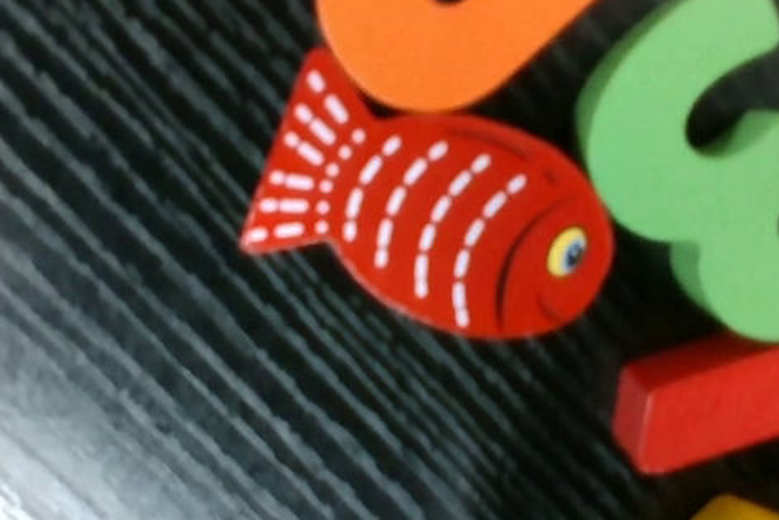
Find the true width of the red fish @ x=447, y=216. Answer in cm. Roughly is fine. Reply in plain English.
Edge to edge, the red fish @ x=447, y=216 spans 2 centimetres.
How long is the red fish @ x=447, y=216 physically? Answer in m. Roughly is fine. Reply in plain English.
The maximum extent of the red fish @ x=447, y=216 is roughly 0.04 metres.
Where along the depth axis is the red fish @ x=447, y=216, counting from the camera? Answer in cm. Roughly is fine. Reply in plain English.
The red fish @ x=447, y=216 appears at a camera distance of 11 centimetres.
